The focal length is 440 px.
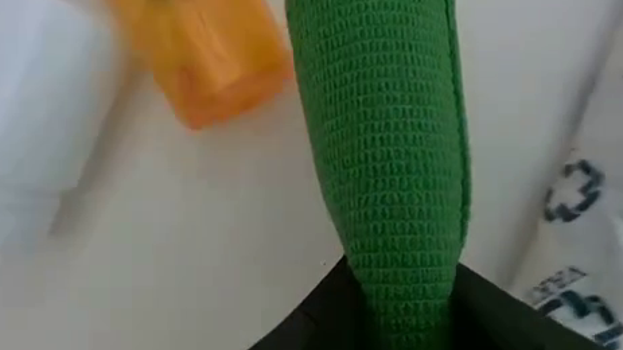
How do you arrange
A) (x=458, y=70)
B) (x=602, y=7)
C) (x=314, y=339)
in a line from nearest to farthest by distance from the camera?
(x=314, y=339) < (x=458, y=70) < (x=602, y=7)

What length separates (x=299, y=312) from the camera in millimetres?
72

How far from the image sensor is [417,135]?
8.2 cm

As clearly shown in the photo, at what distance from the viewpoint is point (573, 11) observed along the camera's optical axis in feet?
0.493

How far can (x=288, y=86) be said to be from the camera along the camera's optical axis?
15.5 cm

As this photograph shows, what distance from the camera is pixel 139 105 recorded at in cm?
15.4

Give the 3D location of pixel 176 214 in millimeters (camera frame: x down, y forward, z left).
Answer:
(14, 152, 45)

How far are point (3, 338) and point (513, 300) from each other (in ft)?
0.532

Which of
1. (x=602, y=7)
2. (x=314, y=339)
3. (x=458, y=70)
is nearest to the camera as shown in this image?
(x=314, y=339)

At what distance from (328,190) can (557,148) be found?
10.5 cm

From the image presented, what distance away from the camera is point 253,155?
6.02 inches

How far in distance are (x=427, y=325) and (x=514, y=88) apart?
10.6cm

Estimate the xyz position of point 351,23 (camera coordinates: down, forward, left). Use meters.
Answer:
(-0.029, 0.085, -0.008)

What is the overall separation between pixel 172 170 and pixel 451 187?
0.332ft

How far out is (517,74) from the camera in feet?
0.493

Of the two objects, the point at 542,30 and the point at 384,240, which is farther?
the point at 542,30

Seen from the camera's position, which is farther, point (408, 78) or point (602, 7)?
point (602, 7)

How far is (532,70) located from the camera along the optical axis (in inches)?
5.91

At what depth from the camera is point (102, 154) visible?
0.157m

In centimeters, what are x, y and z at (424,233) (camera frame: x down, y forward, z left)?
(1.1, 8.0, -2.1)

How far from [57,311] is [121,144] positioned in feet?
0.197

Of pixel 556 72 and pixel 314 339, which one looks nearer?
pixel 314 339
